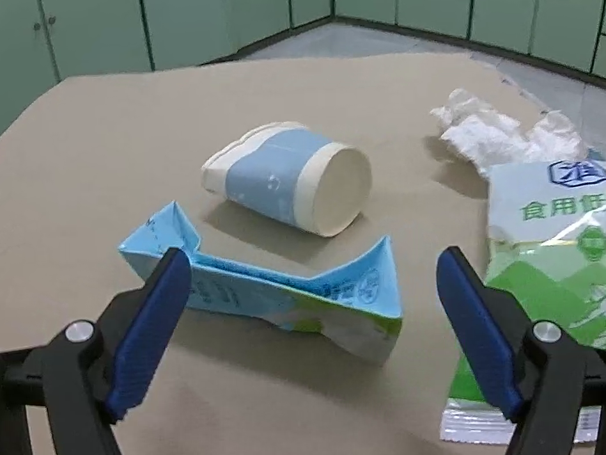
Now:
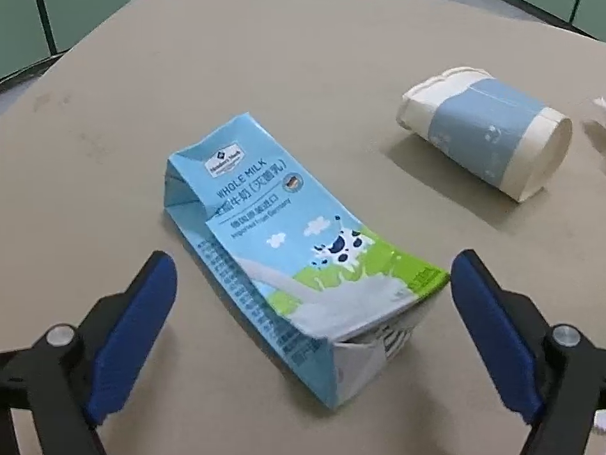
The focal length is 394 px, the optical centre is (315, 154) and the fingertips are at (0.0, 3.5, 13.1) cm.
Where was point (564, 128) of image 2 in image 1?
[345, 159]
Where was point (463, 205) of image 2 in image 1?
[273, 251]
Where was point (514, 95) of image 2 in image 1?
[307, 138]
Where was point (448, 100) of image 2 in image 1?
[238, 161]
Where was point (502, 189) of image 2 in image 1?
[302, 228]
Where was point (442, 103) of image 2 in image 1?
[232, 165]
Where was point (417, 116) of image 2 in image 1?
[215, 182]
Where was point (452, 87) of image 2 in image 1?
[246, 148]
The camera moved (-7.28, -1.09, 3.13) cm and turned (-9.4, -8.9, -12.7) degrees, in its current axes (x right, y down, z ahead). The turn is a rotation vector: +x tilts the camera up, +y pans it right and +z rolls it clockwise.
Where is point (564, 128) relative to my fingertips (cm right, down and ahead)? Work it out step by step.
Match in image 1: (345, 159)
Lens distortion: too large to triangulate
Depth ≈ 16.7 cm
Right of the camera ≈ 12.3 cm
Down from the camera ≈ -1.3 cm
Offset = (right, down, depth) − fingertips = (12.3, -1.3, 16.7) − (0.0, 3.5, 13.1) = (12.3, -4.8, 3.6) cm
Would the fingertips close on that exact spot? no
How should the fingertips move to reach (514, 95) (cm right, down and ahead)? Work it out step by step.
Match in image 1: (307, 138)
Lens distortion: too large to triangulate
Depth ≈ 18.8 cm
Right of the camera ≈ 10.6 cm
Down from the camera ≈ -3.2 cm
Offset = (right, down, depth) − fingertips = (10.6, -3.2, 18.8) − (0.0, 3.5, 13.1) = (10.6, -6.7, 5.7) cm
Would the fingertips close on that exact spot? no
